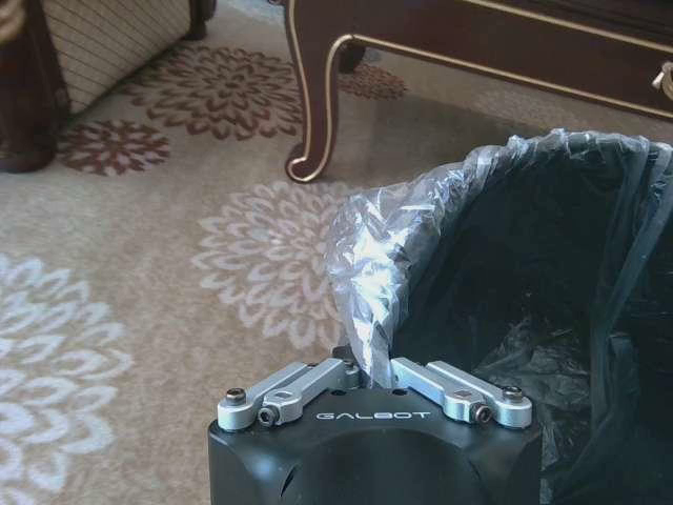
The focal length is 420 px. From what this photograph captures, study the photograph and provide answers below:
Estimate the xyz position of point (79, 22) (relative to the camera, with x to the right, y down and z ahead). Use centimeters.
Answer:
(-50.0, -45.3, 78.8)

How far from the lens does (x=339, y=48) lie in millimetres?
709

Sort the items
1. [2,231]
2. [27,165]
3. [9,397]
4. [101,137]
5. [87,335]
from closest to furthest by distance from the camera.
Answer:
[9,397], [87,335], [2,231], [27,165], [101,137]

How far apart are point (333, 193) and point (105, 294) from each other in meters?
0.484

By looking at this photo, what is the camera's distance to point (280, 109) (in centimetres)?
112.8

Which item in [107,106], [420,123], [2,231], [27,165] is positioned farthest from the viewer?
[420,123]

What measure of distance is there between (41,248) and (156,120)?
0.453 metres

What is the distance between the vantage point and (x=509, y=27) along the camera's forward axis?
0.649 m

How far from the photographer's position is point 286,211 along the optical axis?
828 millimetres

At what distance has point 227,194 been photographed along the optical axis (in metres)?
0.832

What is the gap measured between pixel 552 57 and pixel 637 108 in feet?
0.593

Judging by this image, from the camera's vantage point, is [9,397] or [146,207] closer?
[9,397]

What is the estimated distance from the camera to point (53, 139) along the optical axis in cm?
78.8

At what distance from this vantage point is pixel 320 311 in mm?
667

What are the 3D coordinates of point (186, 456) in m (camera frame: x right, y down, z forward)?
(-0.178, 0.230, 0.479)

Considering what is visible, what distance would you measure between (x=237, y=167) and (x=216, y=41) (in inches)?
29.25

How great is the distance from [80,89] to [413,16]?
673 mm

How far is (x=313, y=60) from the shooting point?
730 millimetres

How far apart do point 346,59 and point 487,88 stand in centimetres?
56.6

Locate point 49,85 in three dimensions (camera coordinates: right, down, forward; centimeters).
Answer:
(-52.6, -31.4, 74.4)

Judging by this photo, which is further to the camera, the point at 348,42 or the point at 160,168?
the point at 160,168

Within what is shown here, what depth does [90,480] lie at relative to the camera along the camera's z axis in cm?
44.5

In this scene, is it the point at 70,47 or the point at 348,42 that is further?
the point at 70,47
